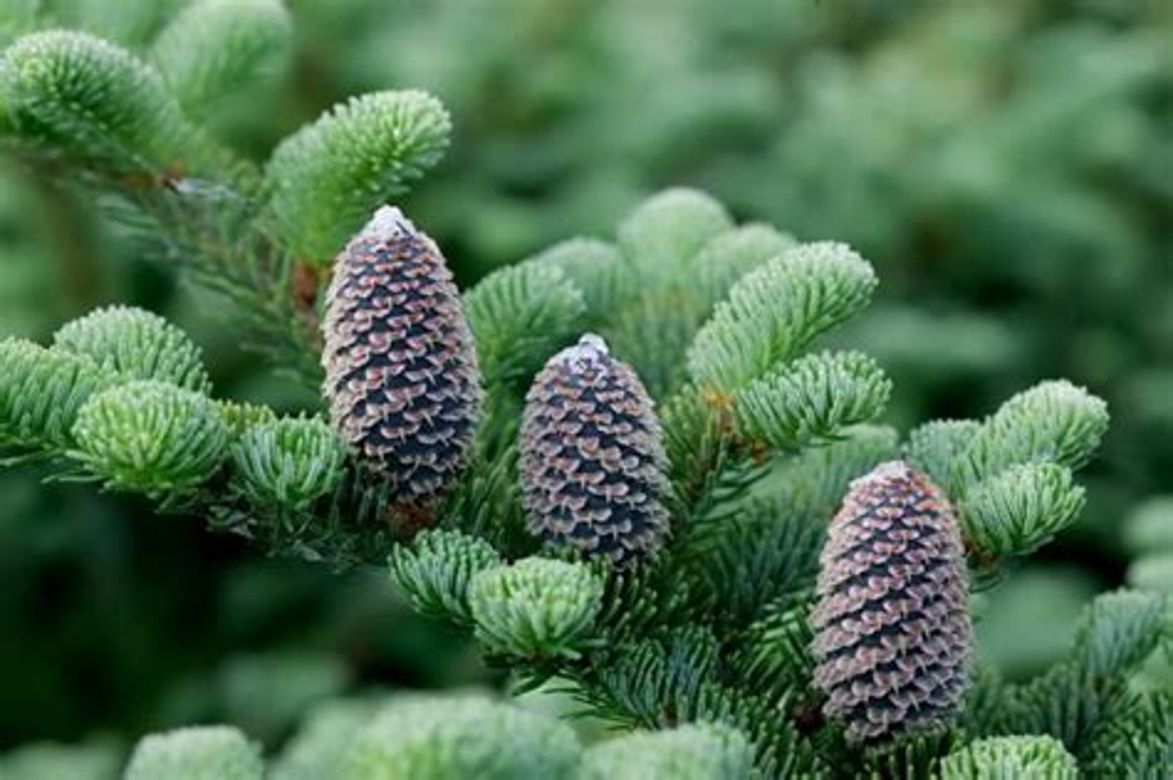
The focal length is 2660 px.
Taking depth into account, what's the distance between the pine cone at column 402, row 360 and the spot at pixel column 25, row 127, in inches? Return JSON.
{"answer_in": 5.5}
Along the viewing direction, how far away is the small green bud at column 152, row 439, in inches? Return JSON.
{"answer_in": 22.2}
Find the real distance, not the image one, between the small green bud at column 152, row 439 and the spot at pixel column 117, row 21. [inches] Return JSON.
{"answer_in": 9.0}
Distance, the spot at pixel column 548, row 298 to the spot at pixel column 503, row 498, in inches? Return JSON.
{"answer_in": 2.5}
Depth check: is the spot at pixel column 117, row 21 in front of the pine cone at column 402, row 360 from the camera's point of view? Return JSON.
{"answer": false}
At what distance from the camera does the spot at pixel column 503, row 498 appear, in inches? Return JSON.
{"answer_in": 24.9}
Please report the distance between the lens and the spot at pixel column 548, row 298. [inches] Return JSON.
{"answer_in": 26.4}
